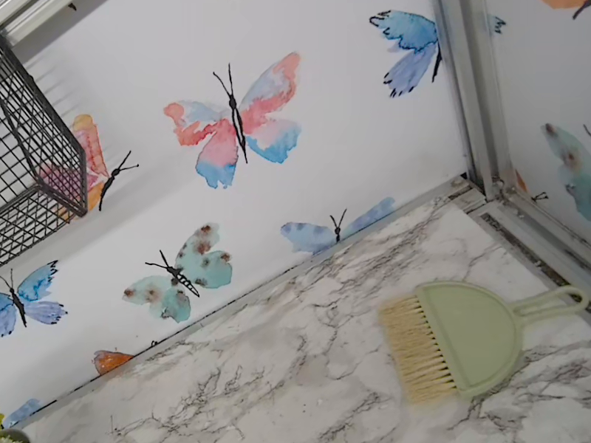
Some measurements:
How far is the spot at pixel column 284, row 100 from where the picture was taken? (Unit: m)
0.548 metres
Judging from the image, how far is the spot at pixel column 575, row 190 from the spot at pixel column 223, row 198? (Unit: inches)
13.2 inches
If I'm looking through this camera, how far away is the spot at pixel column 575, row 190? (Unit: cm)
56.2 centimetres
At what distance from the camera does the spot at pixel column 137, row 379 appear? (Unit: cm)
59.7 centimetres
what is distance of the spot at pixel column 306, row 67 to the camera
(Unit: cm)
54.1 centimetres
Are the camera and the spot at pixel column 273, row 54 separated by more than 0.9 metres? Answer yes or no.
No
